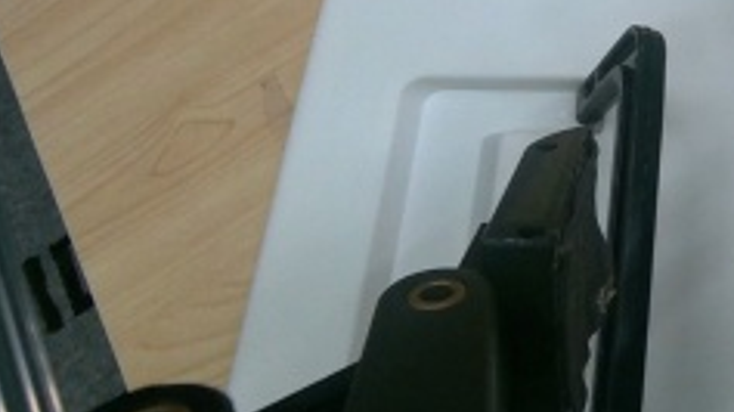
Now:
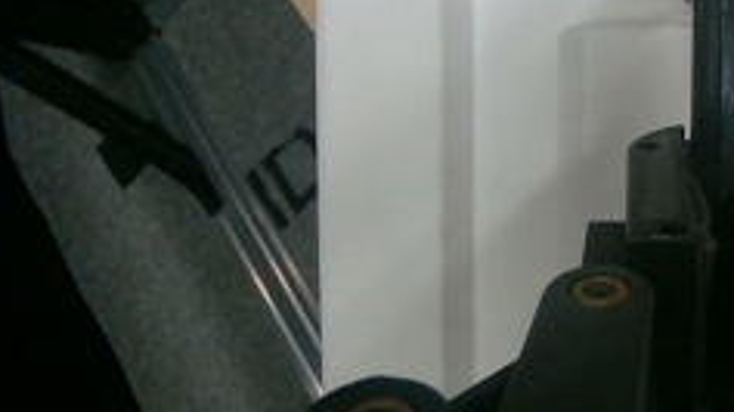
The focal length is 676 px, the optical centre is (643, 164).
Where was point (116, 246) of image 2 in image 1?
out of view
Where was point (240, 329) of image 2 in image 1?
out of view
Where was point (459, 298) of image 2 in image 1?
out of view
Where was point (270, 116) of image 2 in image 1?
hidden
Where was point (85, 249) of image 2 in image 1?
out of view
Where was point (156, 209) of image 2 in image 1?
out of view
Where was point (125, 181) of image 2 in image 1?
out of view
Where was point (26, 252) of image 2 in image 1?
out of view
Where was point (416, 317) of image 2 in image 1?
out of view
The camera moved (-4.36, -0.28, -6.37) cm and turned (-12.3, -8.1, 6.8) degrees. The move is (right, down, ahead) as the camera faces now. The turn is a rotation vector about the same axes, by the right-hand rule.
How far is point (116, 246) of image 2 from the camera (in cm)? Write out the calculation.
In image 1: out of view, so can't triangulate
Depth by eye: about 117.6 cm
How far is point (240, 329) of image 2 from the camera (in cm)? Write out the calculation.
In image 1: out of view, so can't triangulate
Depth by eye: about 108.9 cm
